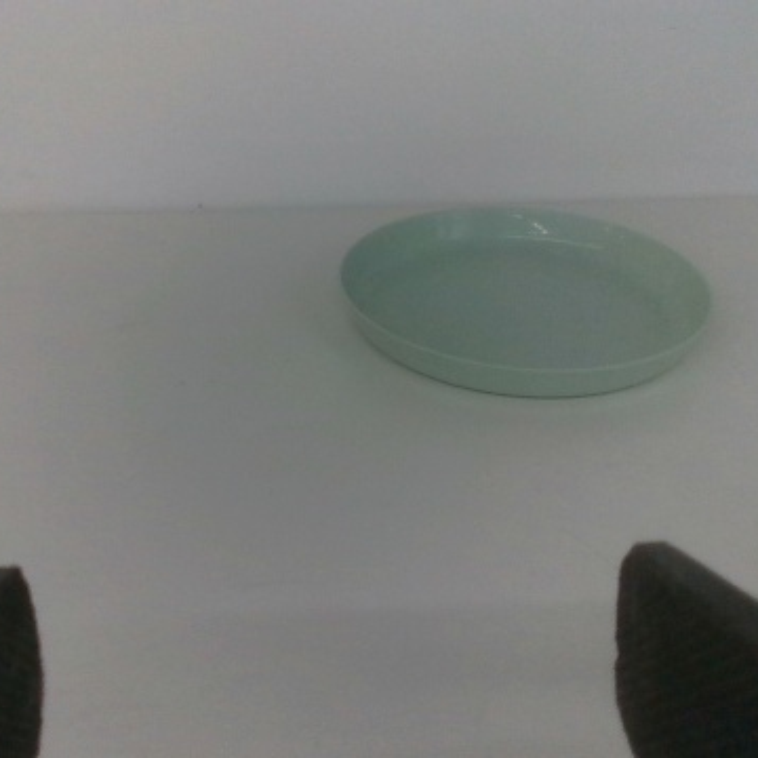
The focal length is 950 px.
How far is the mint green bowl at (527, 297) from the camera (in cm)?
47.5
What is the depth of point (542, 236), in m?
0.563
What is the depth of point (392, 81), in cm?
58.9
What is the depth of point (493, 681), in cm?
29.8
